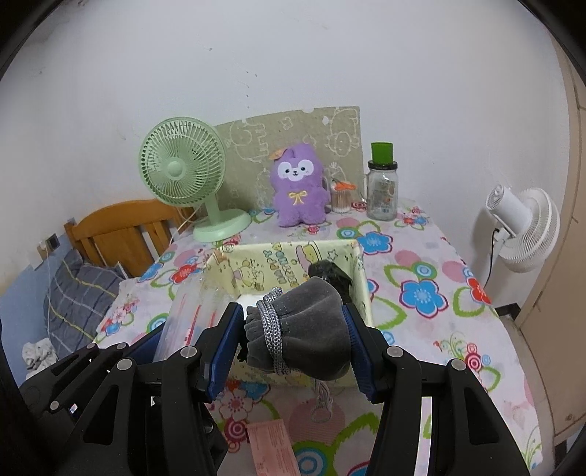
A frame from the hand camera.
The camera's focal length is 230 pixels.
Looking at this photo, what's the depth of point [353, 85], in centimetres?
46.6 cm from the camera.
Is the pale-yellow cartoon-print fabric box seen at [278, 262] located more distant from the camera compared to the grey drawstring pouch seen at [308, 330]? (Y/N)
Y.
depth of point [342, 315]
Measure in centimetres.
Looks like 10.5 cm.
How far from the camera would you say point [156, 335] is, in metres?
0.114 m from the camera.
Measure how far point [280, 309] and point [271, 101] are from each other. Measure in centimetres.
Approximately 60.1 cm.
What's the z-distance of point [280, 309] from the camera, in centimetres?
Roughly 10.9 cm from the viewpoint.
